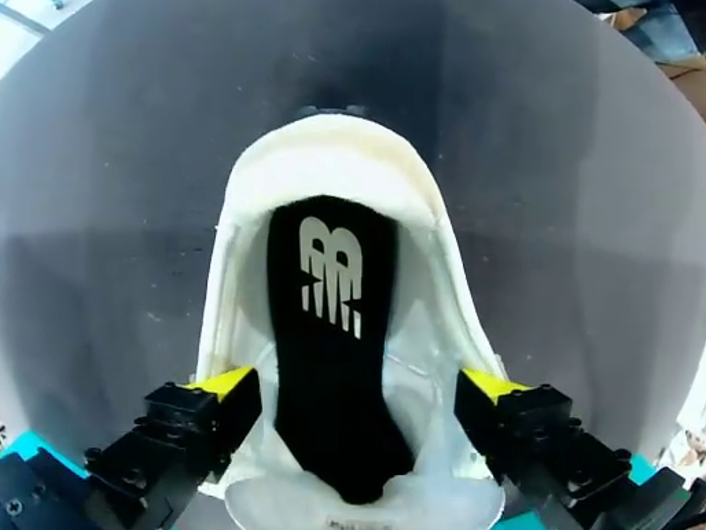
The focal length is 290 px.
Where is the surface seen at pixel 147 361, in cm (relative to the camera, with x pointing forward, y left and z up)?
(18.0, 16.4, -7.8)

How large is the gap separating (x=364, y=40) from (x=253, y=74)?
3.11 inches

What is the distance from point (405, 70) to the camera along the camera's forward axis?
0.160 metres

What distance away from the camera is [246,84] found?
157 mm

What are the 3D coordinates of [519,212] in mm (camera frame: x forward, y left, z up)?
(176, -116, 37)

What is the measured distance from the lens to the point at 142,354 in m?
0.179

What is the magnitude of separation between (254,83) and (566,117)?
23.9 cm

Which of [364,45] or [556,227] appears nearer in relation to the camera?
[364,45]

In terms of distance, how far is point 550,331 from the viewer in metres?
0.190

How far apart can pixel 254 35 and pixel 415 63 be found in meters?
0.117

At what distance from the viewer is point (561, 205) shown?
176 millimetres

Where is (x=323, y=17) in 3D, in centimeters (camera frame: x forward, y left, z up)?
(15.1, 2.2, 17.7)

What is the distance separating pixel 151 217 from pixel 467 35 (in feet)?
0.876

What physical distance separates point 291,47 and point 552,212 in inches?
8.69

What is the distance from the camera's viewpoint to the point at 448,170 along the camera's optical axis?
170 mm

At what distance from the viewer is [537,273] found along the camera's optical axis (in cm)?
18.3

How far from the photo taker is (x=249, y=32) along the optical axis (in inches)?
5.90

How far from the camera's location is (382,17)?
0.499ft

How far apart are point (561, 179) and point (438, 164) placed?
0.105 m

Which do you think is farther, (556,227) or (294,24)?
(556,227)
